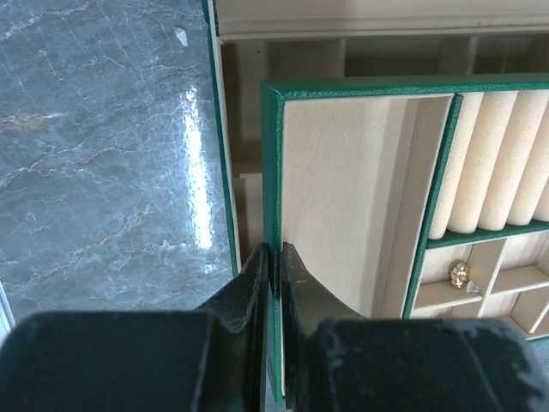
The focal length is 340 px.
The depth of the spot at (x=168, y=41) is 210 millimeters.
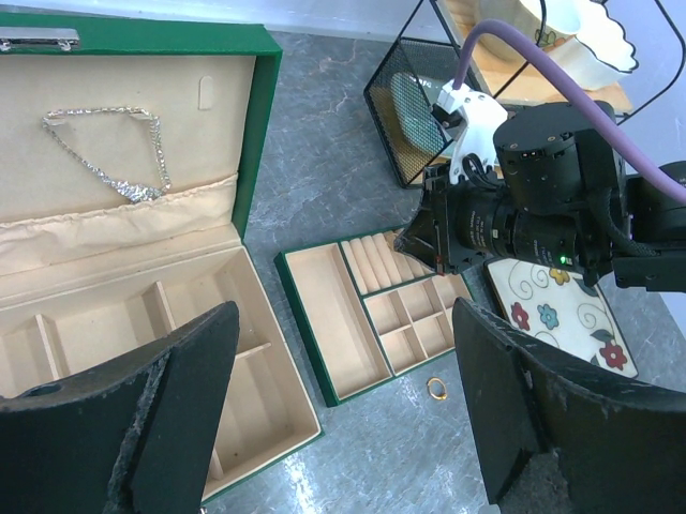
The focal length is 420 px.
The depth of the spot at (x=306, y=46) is 571 millimeters.
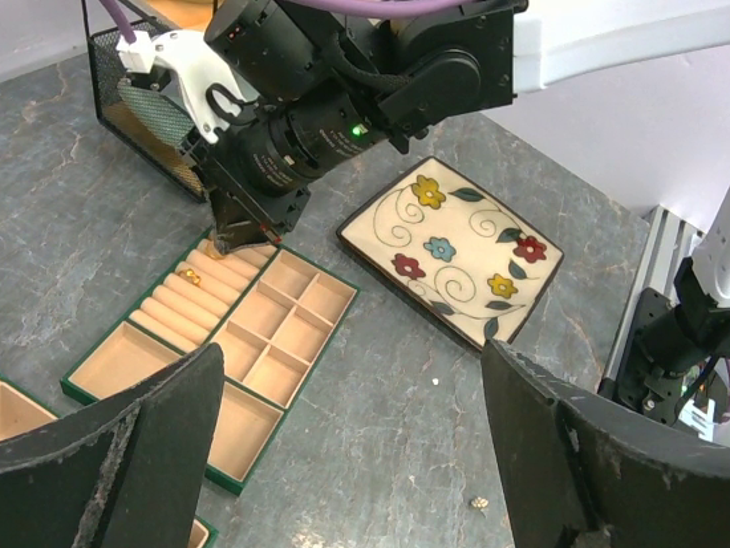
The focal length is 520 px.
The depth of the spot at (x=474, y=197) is 659 millimeters.
